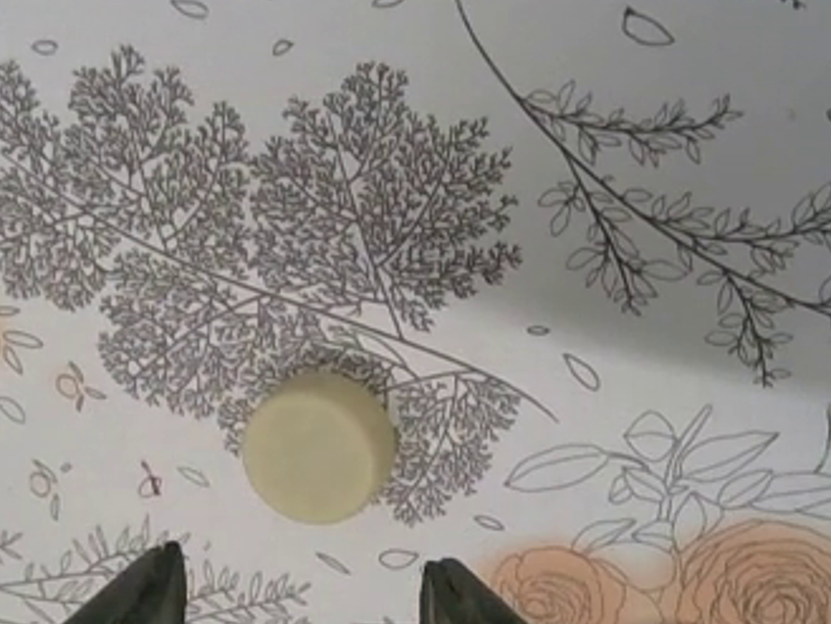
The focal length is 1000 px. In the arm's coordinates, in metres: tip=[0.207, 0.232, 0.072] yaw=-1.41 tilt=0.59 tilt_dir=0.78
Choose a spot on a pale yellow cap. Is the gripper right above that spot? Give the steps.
Pale yellow cap: pixel (319, 448)
Going straight down, the gripper lands at: (414, 433)
Gap right in the image ~ -0.016 m
Gap up in the image ~ -0.001 m
Image right, in the arm's axes = (cos(yaw), sin(yaw)) = (cos(-1.41), sin(-1.41)) = (0.160, -0.987)
Image up, in the arm's axes = (-sin(yaw), cos(yaw)) = (0.987, 0.160)
Move = gap right * image right + gap up * image up = -0.016 * (0.160, -0.987) + (-0.001) * (0.987, 0.160) = (-0.004, 0.016) m
Target = tip + move = (0.207, 0.232) + (-0.004, 0.016) = (0.203, 0.248) m
Distance to move = sqrt((-0.004)**2 + 0.016**2) = 0.016 m
Lined up (within 0.02 m)? 0.016 < 0.02, so yes
